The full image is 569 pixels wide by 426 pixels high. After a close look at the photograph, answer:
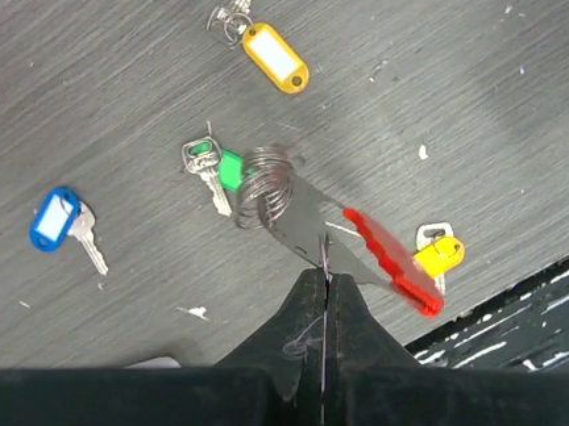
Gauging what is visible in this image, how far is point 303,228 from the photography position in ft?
1.130

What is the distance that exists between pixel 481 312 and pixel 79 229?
0.283 meters

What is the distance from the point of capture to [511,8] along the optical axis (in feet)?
1.000

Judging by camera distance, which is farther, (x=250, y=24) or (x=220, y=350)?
(x=220, y=350)

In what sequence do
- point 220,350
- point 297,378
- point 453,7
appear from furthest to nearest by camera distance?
point 220,350
point 453,7
point 297,378

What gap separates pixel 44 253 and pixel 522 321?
1.103 ft

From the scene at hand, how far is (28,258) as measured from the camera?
366 mm

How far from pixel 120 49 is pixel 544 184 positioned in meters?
0.285

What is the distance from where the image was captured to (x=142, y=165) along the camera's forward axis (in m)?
0.345

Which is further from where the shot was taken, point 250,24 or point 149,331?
point 149,331

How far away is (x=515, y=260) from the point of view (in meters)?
0.342

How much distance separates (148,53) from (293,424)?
315 mm

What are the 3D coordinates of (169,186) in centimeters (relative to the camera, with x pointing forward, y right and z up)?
(34.7, -7.5, 1.8)

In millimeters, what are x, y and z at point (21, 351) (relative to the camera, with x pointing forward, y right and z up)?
(384, -189, -100)

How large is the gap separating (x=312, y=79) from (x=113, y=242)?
0.172 m

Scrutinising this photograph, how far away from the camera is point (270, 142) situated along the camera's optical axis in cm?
33.5

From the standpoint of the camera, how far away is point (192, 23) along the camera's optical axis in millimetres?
321

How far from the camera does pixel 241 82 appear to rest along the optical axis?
12.90 inches

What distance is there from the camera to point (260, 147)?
336mm

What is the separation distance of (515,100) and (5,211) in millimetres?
342

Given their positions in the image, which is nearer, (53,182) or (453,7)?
(453,7)

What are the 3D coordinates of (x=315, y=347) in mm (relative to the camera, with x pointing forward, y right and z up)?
(89, 5, -23)

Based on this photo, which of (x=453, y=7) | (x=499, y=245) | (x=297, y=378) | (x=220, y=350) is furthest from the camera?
(x=220, y=350)
